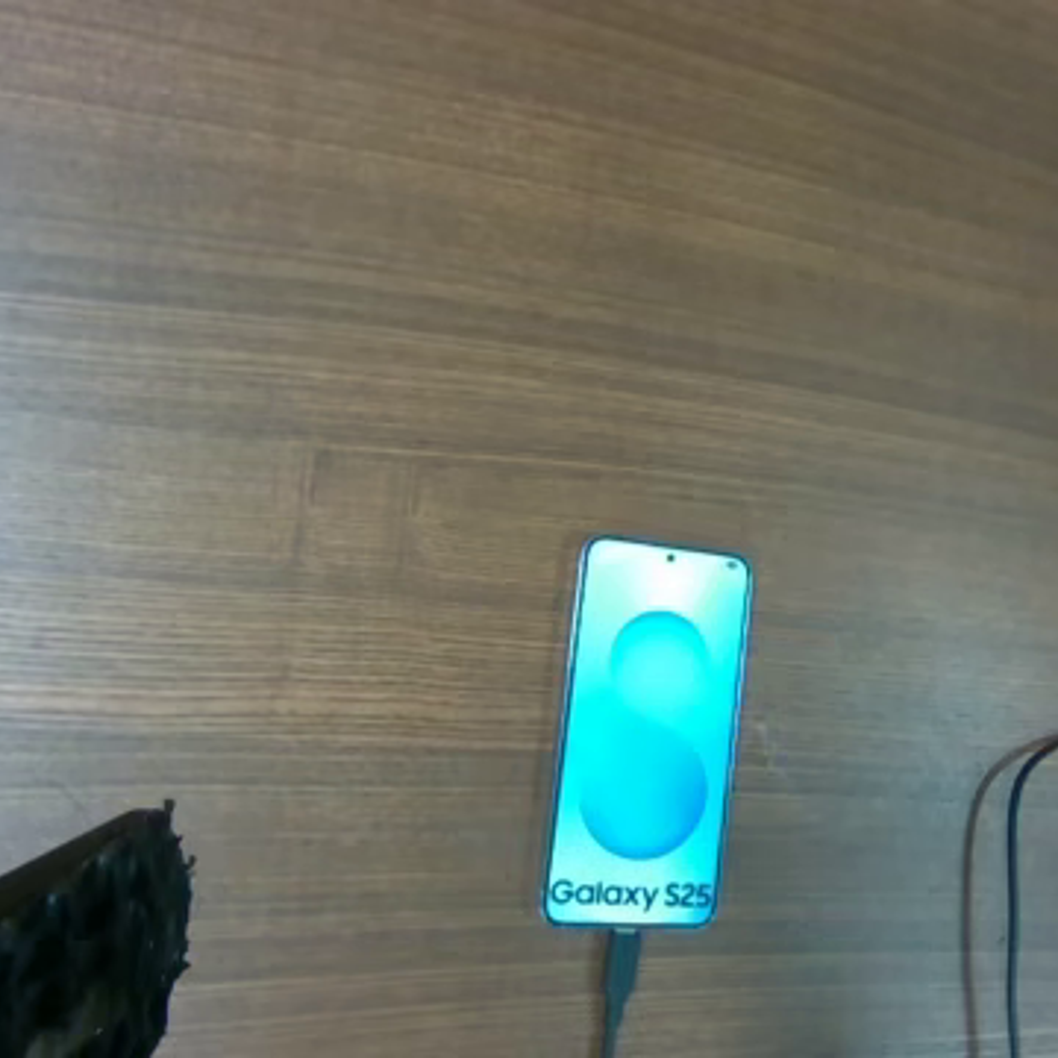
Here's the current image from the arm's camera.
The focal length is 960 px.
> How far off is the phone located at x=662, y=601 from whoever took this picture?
372 mm
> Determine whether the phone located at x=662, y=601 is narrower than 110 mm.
yes
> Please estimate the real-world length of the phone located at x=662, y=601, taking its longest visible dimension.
144 mm
